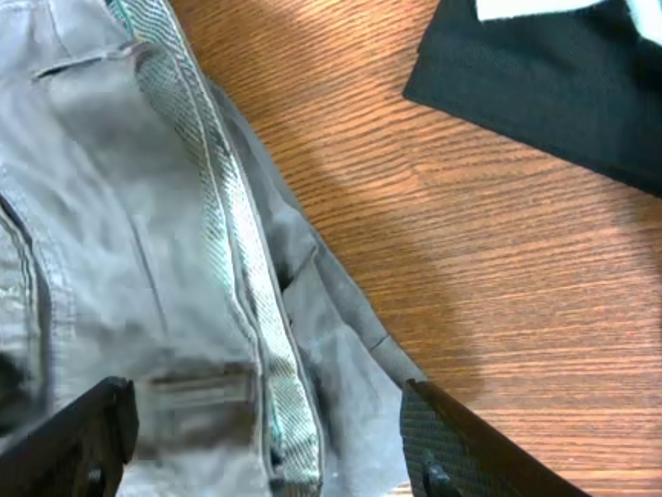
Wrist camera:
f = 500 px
The black garment at <557, 77>: offset from the fingertips, in the hand frame?
8.7 cm to the right, 4.8 cm up and 8.2 cm forward.
